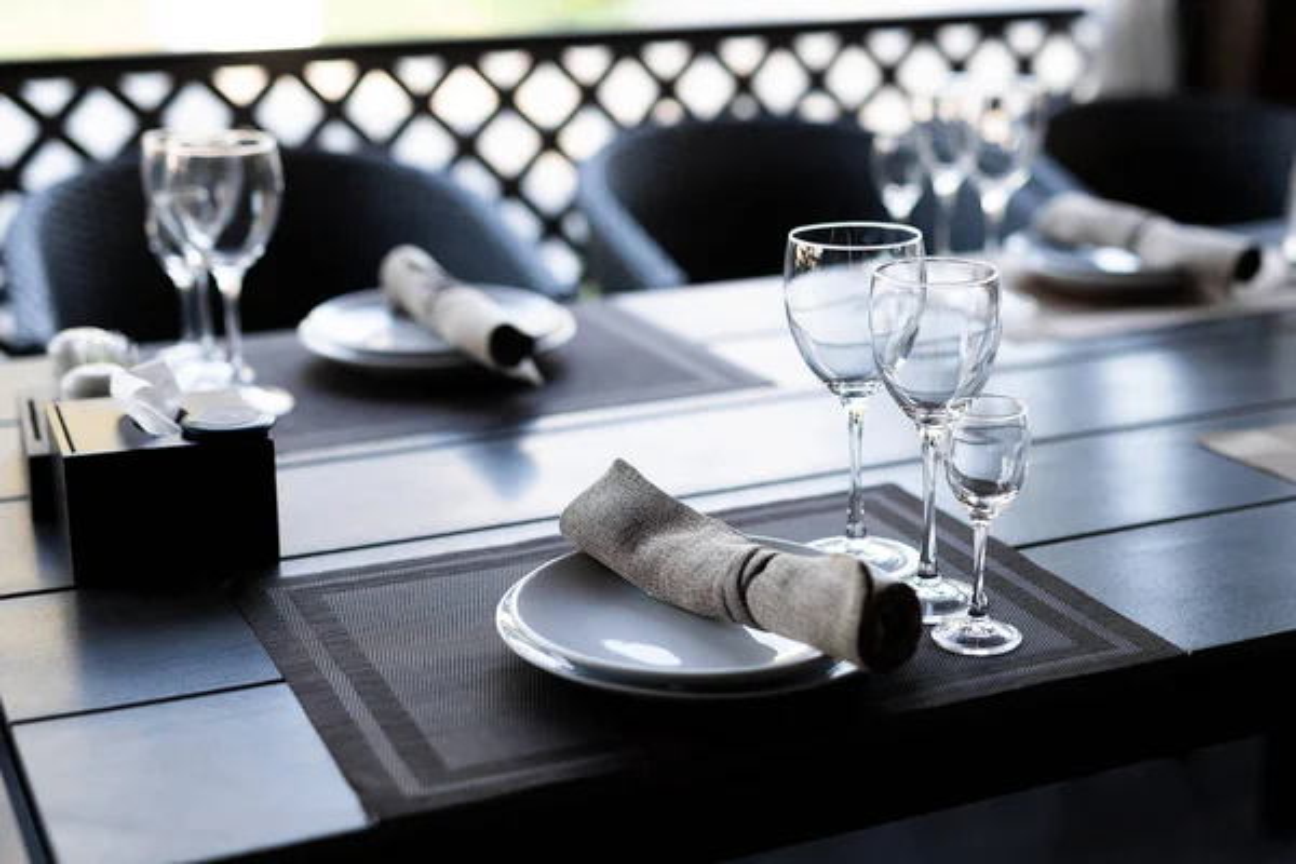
Q: Find the depth of the dark brown placemat at pixel [543, 726].
A: That's 1.42 m.
Q: What depth does the camera see the folded gray napkin at pixel [741, 573] at?
A: That's 1.46 m.
Q: Find the depth of the wine glass at pixel [934, 374].
A: Roughly 1.50 m from the viewpoint.
